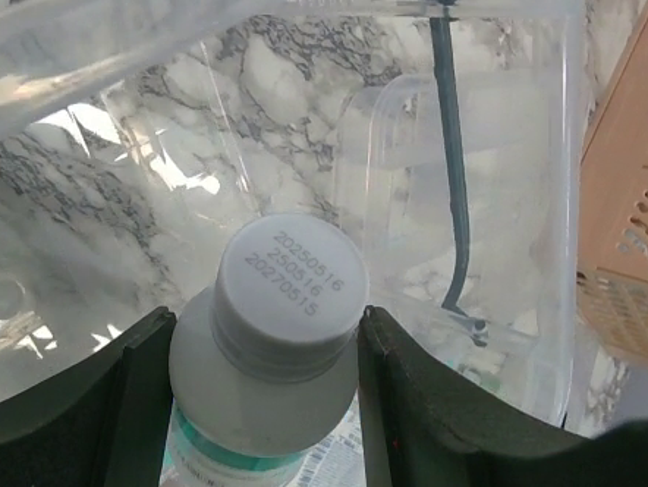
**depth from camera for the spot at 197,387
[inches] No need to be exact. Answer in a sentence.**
The spot at 197,387 appears at a camera distance of 5 in.

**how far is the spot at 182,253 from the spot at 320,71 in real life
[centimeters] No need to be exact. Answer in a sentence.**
Between the spot at 320,71 and the spot at 182,253, the distance is 9 cm.

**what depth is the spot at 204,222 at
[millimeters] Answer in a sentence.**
Relative to the camera, the spot at 204,222 sits at a depth of 214 mm.

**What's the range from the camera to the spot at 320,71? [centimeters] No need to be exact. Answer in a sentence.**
The spot at 320,71 is at a depth of 23 cm.

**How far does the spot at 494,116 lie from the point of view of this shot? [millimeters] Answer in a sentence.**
Seen from the camera, the spot at 494,116 lies at a depth of 341 mm.

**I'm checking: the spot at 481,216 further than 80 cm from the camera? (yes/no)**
No.

